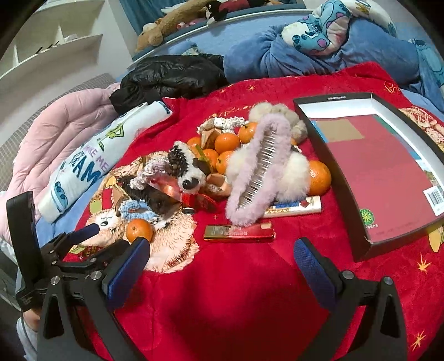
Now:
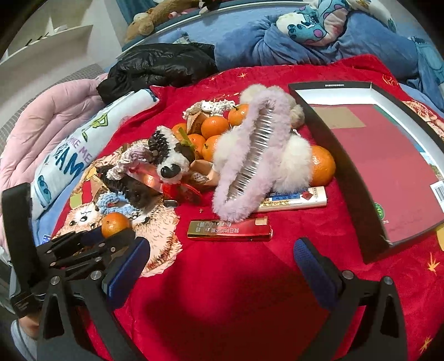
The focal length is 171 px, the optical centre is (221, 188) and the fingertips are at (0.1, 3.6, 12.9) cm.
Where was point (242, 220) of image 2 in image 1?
[250, 224]
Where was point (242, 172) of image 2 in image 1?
[250, 185]
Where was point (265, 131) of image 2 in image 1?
[270, 150]
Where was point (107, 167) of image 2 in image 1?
[128, 177]
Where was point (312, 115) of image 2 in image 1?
[313, 130]
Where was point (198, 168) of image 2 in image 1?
[213, 180]
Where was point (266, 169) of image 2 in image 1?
[270, 183]
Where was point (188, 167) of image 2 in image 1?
[204, 180]
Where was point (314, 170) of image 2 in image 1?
[311, 182]
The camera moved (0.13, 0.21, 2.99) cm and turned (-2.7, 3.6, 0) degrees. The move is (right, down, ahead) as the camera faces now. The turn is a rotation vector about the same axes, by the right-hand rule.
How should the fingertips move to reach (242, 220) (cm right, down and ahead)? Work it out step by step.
Same point in image 1: (250, 224)
Lens distortion: small
Without the rotation = (250, 224) rotated by (2.7, -3.6, 0) degrees = (239, 215)
Shift in y = 215 - 220 = -5 px, too small to triangulate
Depth ≈ 14.1 cm
Right of the camera = (x - centre x) × depth / focal length = (242 - 221) × 14.1 / 171 = 1.7 cm
Down from the camera = (y - centre y) × depth / focal length = (220 - 188) × 14.1 / 171 = 2.6 cm
Offset = (right, down, depth) - fingertips = (1.7, 2.6, 14.1) - (0.1, 3.6, 12.9) = (1.6, -1.0, 1.2) cm
Between the fingers? maybe
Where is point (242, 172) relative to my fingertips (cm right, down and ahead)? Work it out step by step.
Same point in image 1: (250, 185)
Lens distortion: small
Without the rotation = (250, 185) rotated by (2.7, -3.6, 0) degrees = (239, 177)
Shift in y = 177 - 172 = 5 px, too small to triangulate
Depth ≈ 14.4 cm
Right of the camera = (x - centre x) × depth / focal length = (242 - 221) × 14.4 / 171 = 1.8 cm
Down from the camera = (y - centre y) × depth / focal length = (172 - 188) × 14.4 / 171 = -1.3 cm
Offset = (right, down, depth) - fingertips = (1.8, -1.3, 14.4) - (0.1, 3.6, 12.9) = (1.7, -4.9, 1.5) cm
Between the fingers? no
